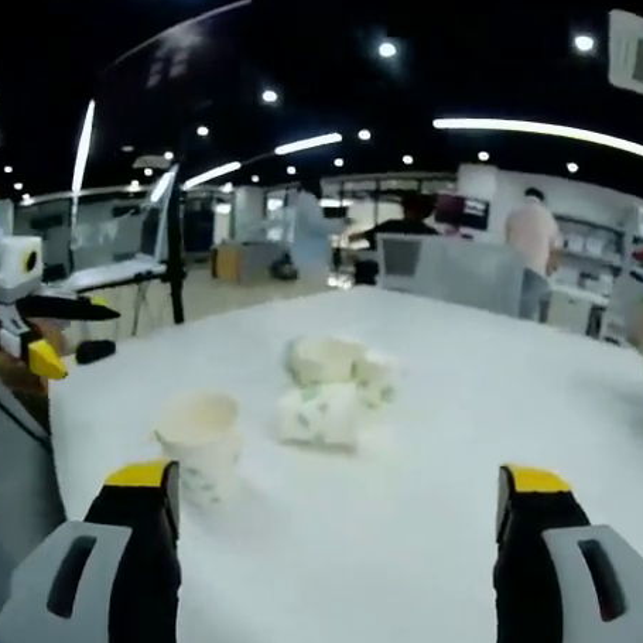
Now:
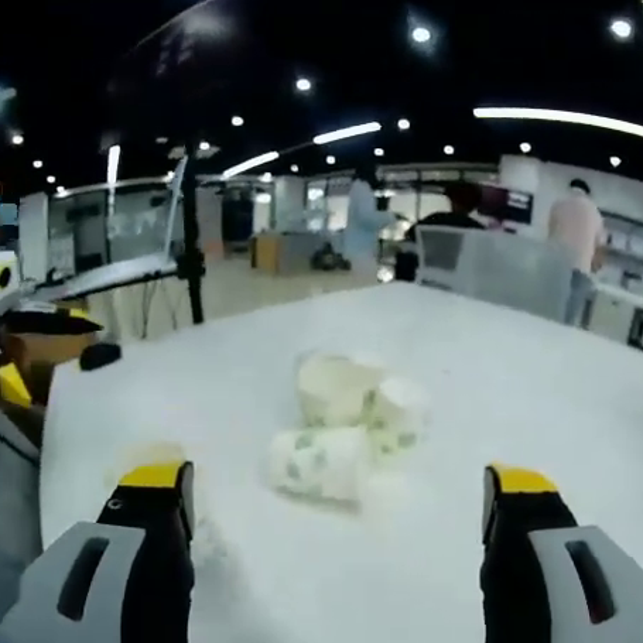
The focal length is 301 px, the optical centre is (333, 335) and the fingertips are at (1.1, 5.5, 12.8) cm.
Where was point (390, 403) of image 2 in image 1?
[372, 364]
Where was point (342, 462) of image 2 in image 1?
[339, 414]
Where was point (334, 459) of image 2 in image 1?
[333, 411]
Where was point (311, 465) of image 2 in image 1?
[316, 415]
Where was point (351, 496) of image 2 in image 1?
[349, 441]
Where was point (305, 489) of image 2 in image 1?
[311, 437]
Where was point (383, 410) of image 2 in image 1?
[366, 372]
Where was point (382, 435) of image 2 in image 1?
[366, 393]
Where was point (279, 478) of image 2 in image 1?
[287, 430]
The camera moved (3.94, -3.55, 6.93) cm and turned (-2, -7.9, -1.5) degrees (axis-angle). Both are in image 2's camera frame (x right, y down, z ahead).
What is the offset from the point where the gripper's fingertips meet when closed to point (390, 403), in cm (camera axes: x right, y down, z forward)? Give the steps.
In image 1: (372, 364)
Lens distortion: small
Corrected for the turn = (372, 364) rotated by (2, 7.9, 1.5) degrees = (414, 356)
Shift in y = 356 - 403 = -47 px
Pixels from centre = 356 - 335 = 21 px
Depth = (focal length * move down - pixels from centre * move ahead) / shift = (301 * (-3.55) - 21 * 6.93) / (-47) = (-1068.55 - 145.53) / (-47) = -1214.08 / (-47) = 25.8 cm
Right of the camera ~ 5.1 cm
Down from the camera ~ 6.0 cm
From the fingertips = (right, down, depth) - fingertips = (5.1, 6.0, 25.8) - (1.1, 5.5, 12.8) = (4.0, 0.5, 13.0) cm
If I closed now, would that point be between the fingertips? no
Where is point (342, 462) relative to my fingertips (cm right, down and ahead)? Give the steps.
In image 1: (339, 414)
Lens distortion: too large to triangulate
Depth by eye ~ 21.5 cm
Right of the camera ~ 0.7 cm
Down from the camera ~ 9.7 cm
From the fingertips = (right, down, depth) - fingertips = (0.7, 9.7, 21.5) - (1.1, 5.5, 12.8) = (-0.4, 4.2, 8.7) cm
If I closed now, would that point be between the fingertips? no
